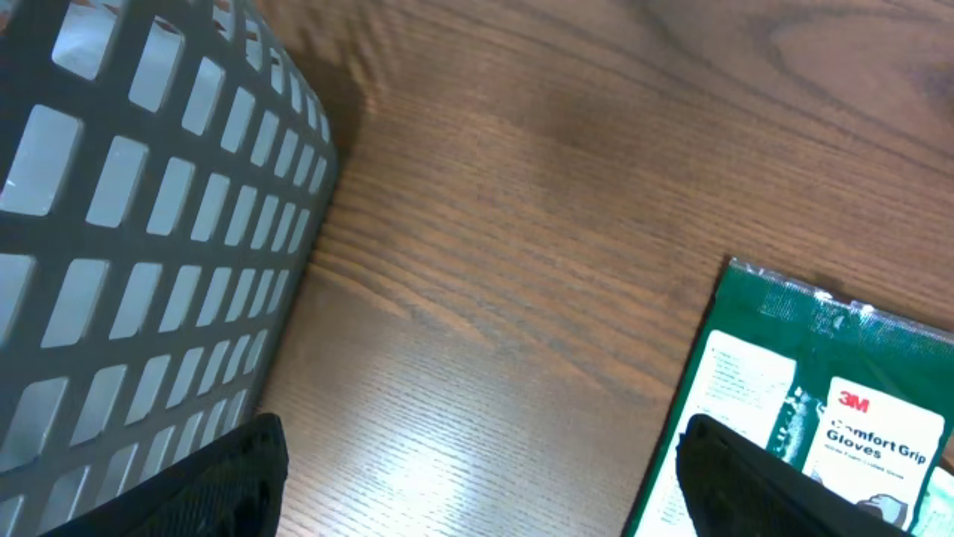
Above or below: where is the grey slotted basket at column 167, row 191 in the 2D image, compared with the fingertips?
The grey slotted basket at column 167, row 191 appears above the fingertips in the 2D image.
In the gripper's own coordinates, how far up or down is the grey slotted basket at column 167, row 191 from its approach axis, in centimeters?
The gripper should go 2.5 centimeters up.
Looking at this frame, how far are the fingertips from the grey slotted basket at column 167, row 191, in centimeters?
About 13.4 centimeters straight-line.
